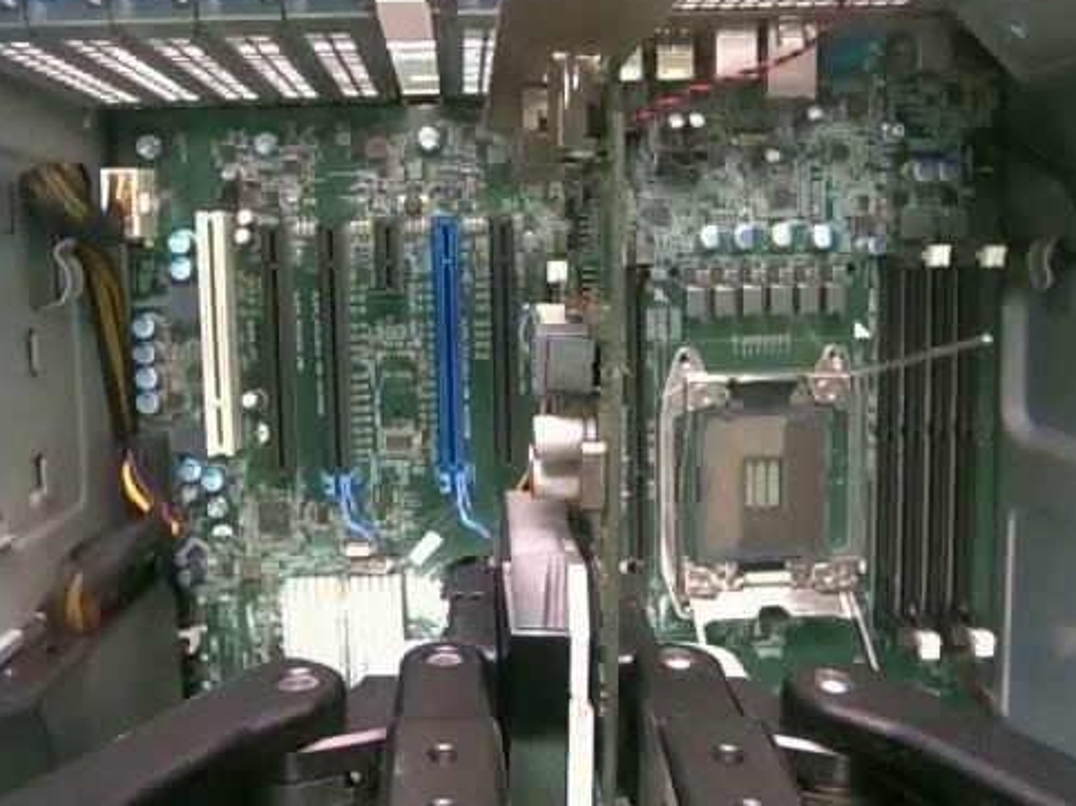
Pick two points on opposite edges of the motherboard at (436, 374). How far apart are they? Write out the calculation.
Real span ≈ 31.6 cm
Opposite edges: (134, 382), (991, 360)
Apparent span = √((991 − 134)² + (382 − 360)²) = 857 px
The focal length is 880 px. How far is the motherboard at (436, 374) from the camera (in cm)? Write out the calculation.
Depth = focal length × real span / apparent span = 880 × 31.6 / 857 = 32.4 cm
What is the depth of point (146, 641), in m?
0.279
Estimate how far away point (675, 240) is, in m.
0.321
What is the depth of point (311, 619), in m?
0.323
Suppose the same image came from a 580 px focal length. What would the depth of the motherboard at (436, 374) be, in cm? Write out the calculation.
Depth = focal length × real span / apparent span = 580 × 31.6 / 857 = 21.4 cm
